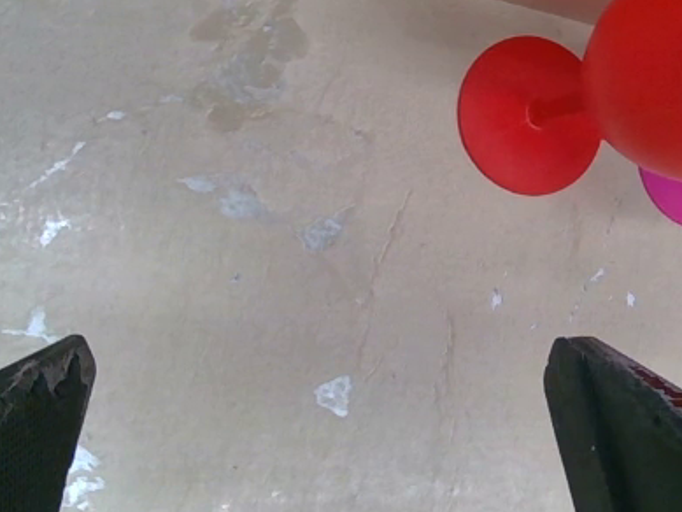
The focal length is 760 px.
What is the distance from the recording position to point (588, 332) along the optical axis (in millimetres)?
355

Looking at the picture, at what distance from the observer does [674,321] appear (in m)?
0.366

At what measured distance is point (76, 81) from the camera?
300 mm

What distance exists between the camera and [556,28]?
34.9 centimetres

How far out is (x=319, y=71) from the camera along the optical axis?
0.323 m

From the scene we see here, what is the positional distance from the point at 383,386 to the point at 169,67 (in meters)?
0.162

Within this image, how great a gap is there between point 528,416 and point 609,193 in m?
0.113

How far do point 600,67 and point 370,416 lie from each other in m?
0.177

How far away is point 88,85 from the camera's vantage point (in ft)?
0.987

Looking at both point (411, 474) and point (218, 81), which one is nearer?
point (218, 81)

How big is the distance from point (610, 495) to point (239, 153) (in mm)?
225

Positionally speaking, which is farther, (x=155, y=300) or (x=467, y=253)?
(x=467, y=253)

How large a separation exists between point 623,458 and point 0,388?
0.098 metres

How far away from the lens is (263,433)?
32.0 cm

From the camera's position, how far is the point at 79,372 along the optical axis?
14.4 cm

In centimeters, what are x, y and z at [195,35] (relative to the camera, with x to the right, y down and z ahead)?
(-6.0, -9.1, 31.0)

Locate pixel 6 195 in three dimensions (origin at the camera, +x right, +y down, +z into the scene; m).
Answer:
(-0.129, -0.024, 0.295)

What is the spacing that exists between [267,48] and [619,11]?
151 mm

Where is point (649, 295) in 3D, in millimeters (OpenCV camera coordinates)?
(151, 19, 363)

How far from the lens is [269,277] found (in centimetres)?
31.9

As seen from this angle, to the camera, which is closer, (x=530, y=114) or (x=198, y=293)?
(x=198, y=293)
